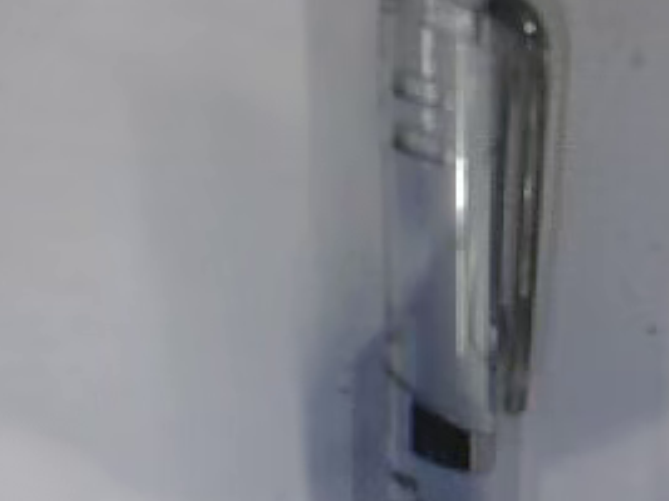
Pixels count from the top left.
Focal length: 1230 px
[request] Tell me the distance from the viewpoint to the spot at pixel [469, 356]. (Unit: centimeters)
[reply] ~12.1 centimeters
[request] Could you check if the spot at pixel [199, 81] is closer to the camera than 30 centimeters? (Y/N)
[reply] Y
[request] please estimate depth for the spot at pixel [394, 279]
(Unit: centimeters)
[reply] ~12.2 centimeters
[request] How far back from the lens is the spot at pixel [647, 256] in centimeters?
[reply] ~12.4 centimeters
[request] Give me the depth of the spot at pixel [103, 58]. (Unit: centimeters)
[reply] ~12.5 centimeters
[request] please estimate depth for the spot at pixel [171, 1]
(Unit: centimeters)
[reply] ~12.3 centimeters
